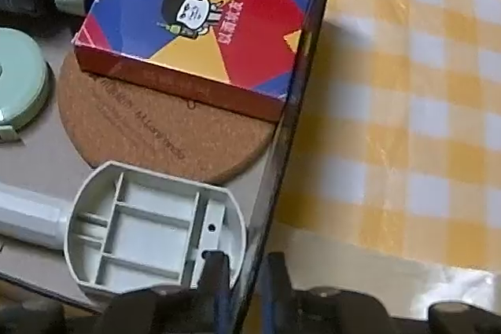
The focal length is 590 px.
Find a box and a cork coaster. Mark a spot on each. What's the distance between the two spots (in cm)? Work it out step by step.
Box: at (171, 23), depth ≈ 21.5 cm
Cork coaster: at (111, 118), depth ≈ 21.7 cm
Offset in the image plane ≈ 4.2 cm
Depth offset = 21.7 - 21.5 = 0.2 cm
Total distance = √(offset in the image plane² + depth offset²) = √(4.2² + 0.2²) = 4.2 cm
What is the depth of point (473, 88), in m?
0.248
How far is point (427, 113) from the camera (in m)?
0.239
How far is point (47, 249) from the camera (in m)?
0.196
